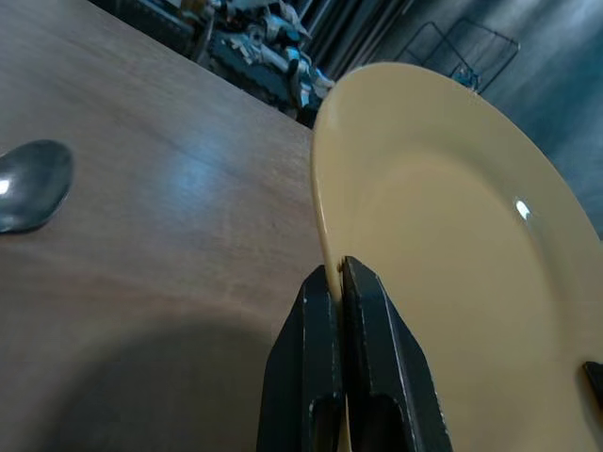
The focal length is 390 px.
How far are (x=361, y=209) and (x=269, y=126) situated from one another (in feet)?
1.271

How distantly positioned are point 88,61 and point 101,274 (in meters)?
0.240

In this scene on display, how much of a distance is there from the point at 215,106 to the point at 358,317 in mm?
398

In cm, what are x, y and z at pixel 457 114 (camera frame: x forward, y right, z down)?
(17.3, 7.1, -5.1)

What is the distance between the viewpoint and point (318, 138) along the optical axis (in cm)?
10.1

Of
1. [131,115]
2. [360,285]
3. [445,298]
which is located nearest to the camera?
[360,285]

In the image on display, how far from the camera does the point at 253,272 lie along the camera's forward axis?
25.7cm

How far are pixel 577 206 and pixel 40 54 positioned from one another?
38.2cm

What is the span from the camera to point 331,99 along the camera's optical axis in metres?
0.113

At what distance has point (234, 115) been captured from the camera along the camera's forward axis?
0.446 meters

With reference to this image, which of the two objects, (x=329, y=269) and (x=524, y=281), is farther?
(x=524, y=281)

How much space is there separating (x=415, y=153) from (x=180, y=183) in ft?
0.595

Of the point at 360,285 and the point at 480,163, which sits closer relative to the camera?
the point at 360,285

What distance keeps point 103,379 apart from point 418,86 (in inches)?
6.94

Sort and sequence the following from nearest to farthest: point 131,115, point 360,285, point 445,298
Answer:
1. point 360,285
2. point 445,298
3. point 131,115

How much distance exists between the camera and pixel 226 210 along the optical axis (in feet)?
0.958

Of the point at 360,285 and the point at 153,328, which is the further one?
the point at 153,328

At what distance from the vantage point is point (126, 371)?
0.161 meters

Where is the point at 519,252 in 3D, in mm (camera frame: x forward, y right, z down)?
(185, 106, 13)

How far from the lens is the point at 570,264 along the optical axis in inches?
7.34

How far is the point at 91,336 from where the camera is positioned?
162 millimetres

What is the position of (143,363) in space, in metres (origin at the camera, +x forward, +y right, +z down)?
(0.168, -0.070, 0.061)

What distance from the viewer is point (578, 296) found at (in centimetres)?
18.2
